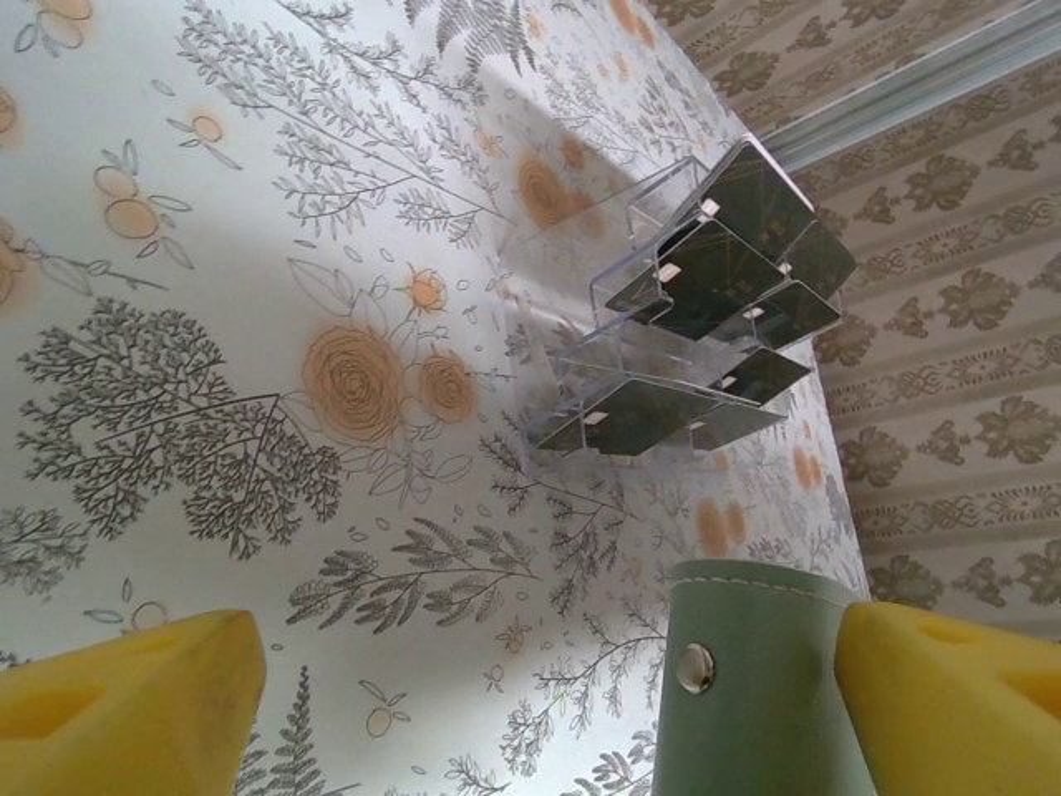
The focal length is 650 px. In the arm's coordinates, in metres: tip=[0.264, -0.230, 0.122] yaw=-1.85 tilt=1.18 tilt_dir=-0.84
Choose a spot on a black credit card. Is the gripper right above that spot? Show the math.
Black credit card: at (765, 373)
Spot straight below the gripper: (197, 666)
Gap right in the picture ≈ 0.245 m
Gap up in the picture ≈ 0.152 m
Picture right, in the arm's axes = (cos(yaw), sin(yaw)) = (cos(-1.85), sin(-1.85)) = (-0.276, -0.961)
Picture up, in the arm's axes = (-sin(yaw), cos(yaw)) = (0.961, -0.276)
Move = gap right * picture right + gap up * picture up = 0.245 * (-0.276, -0.961) + 0.152 * (0.961, -0.276) = (0.078, -0.277) m
Goal = tip + move = (0.264, -0.230) + (0.078, -0.277) = (0.342, -0.507) m
Length of the move = sqrt(0.078^2 + (-0.277)^2) = 0.288 m
Lined up (within 0.02 m)? 0.288 >= 0.02, so no
